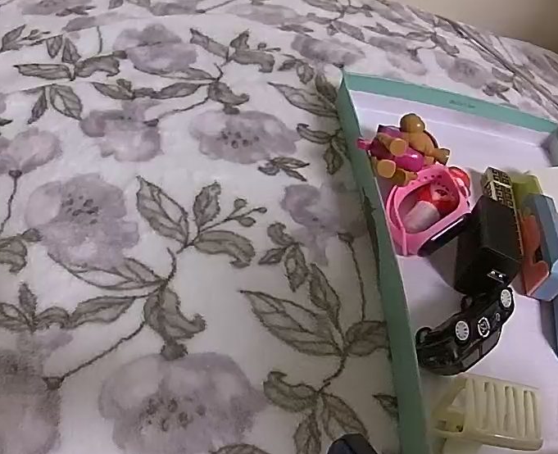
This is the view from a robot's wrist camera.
Estimate the distance that separates the spot at pixel <192, 246> and the teal tray at <383, 261>. Answer: About 111 mm apart.
depth from camera for the teal tray at <383, 261> Answer: It's 288 mm away.
If you measured from the camera, would the spot at pixel <192, 246> or the spot at pixel <220, 108> be closer? Answer: The spot at pixel <192, 246>.
Which is further off, the spot at pixel <146, 224> or the spot at pixel <347, 137>? Answer: Probably the spot at pixel <347, 137>.
Next, the distance between the spot at pixel <146, 224> and the spot at pixel <284, 65>. Answer: 204 mm or so.
What's the range from the camera to the spot at pixel <352, 316>? Answer: Around 280 mm.
Of the spot at pixel <104, 150> and the spot at pixel <284, 65>, which sits deeper in the scene? Answer: It would be the spot at pixel <284, 65>.
